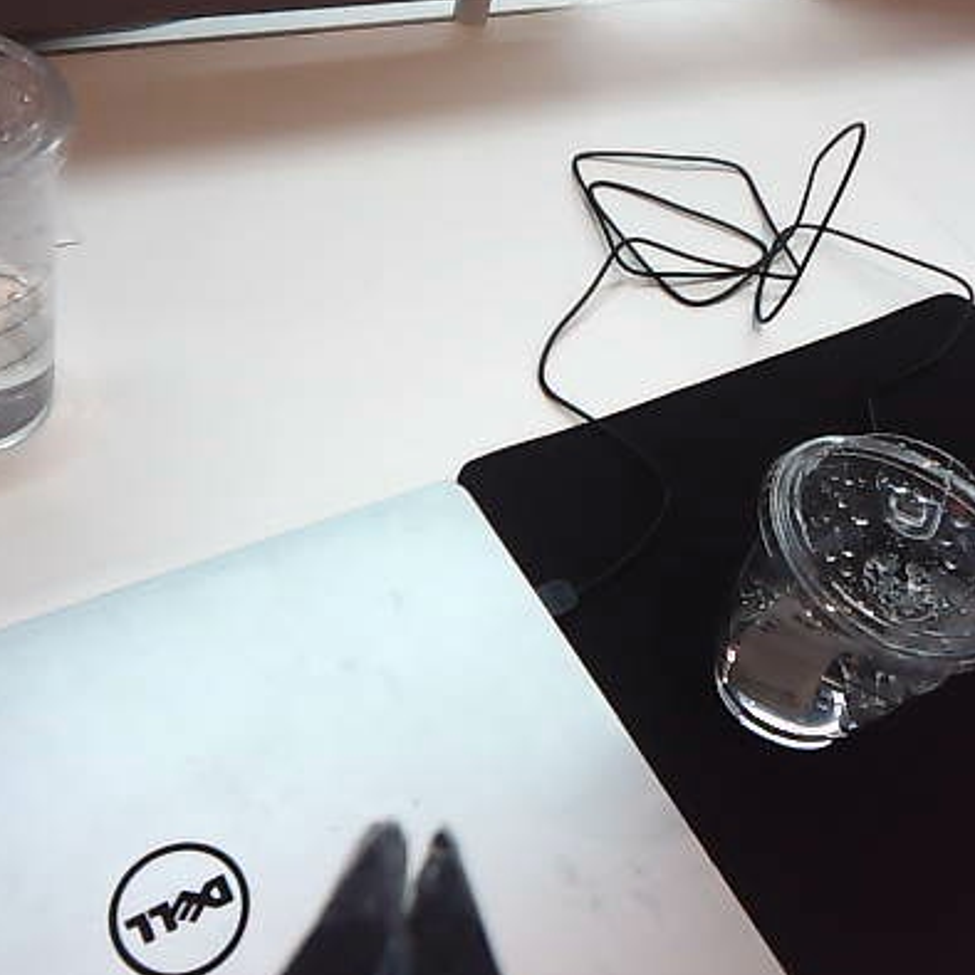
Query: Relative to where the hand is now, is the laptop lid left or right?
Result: Easy: left.
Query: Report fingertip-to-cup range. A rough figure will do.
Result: 30cm, roughly.
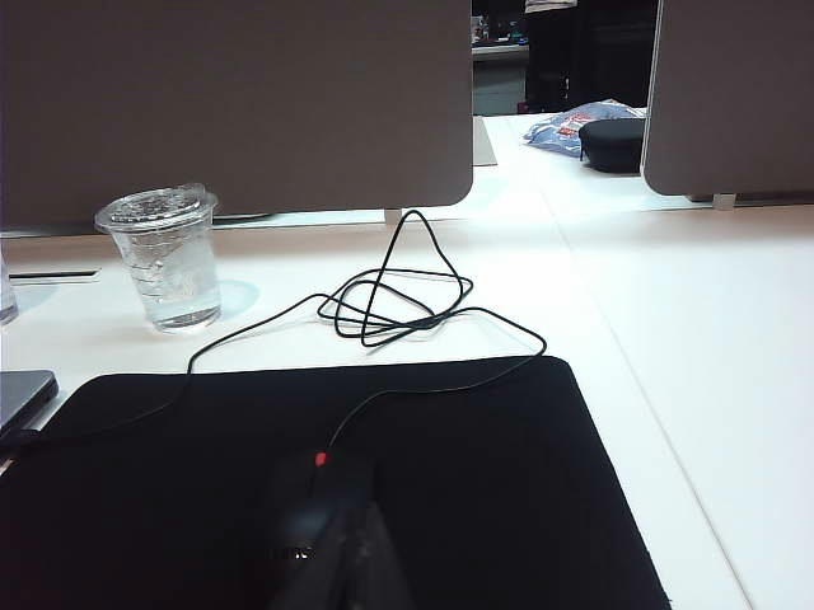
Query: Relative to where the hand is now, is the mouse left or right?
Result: Easy: left.
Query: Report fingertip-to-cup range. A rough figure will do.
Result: 43cm, roughly.
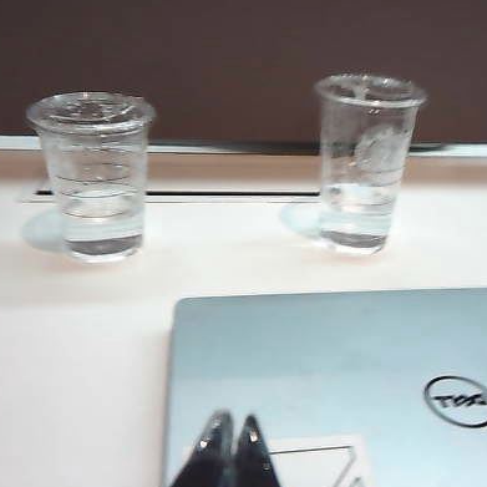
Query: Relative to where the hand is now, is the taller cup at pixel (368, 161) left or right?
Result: Easy: right.
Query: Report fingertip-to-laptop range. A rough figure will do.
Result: 26cm, roughly.
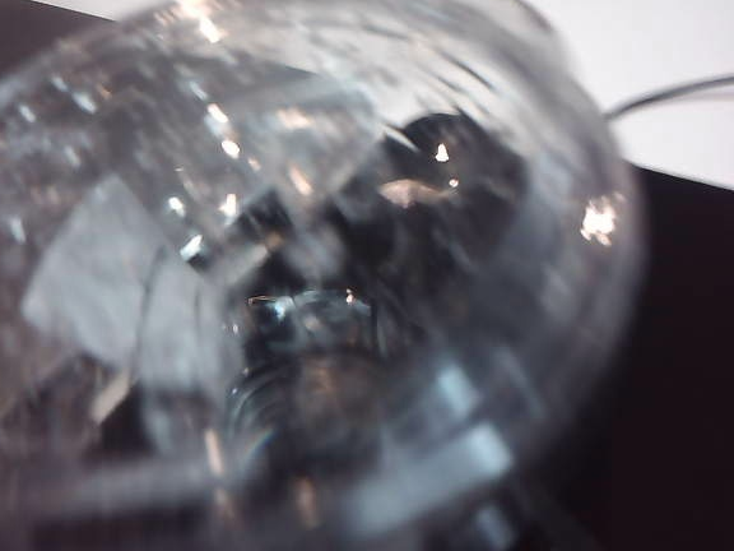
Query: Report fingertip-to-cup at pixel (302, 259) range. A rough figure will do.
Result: 11cm, roughly.
